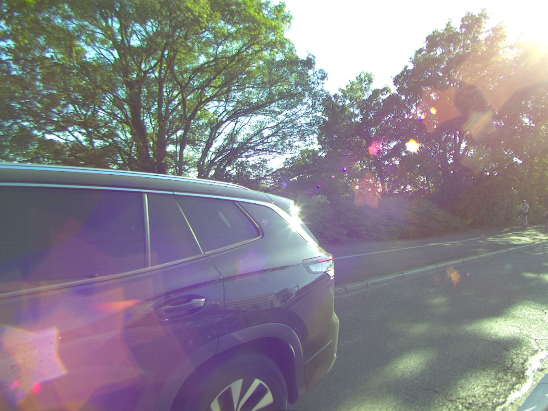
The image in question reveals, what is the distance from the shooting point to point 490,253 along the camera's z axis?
396 inches

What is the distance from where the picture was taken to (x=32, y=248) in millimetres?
2481

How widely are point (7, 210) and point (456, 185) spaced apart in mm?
23240

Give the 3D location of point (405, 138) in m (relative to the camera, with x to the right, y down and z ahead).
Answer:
(7.78, -3.77, 19.64)

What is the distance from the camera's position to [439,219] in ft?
52.9

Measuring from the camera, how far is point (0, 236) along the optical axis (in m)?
1.51

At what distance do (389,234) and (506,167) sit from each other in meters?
12.2

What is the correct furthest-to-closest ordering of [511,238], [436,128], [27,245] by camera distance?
[436,128] → [511,238] → [27,245]

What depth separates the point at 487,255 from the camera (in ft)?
32.2

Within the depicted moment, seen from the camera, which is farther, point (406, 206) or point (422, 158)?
point (422, 158)

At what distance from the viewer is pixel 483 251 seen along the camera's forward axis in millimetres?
10069

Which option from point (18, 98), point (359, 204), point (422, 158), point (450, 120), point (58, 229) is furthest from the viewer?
point (422, 158)

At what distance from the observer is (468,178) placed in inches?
768

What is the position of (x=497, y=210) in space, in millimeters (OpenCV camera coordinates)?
(14436, 299, 21375)

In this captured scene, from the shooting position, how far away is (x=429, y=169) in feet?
59.3

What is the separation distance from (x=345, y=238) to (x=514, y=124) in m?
13.0

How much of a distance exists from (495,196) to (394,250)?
15141 millimetres

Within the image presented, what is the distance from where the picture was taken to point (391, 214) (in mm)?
13493

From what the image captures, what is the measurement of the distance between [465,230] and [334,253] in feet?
38.9

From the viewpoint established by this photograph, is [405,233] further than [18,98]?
Yes

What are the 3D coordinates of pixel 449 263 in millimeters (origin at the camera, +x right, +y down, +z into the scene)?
(4402, 1386, 8330)

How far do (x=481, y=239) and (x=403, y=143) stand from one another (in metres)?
8.32

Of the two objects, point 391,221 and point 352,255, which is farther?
point 391,221
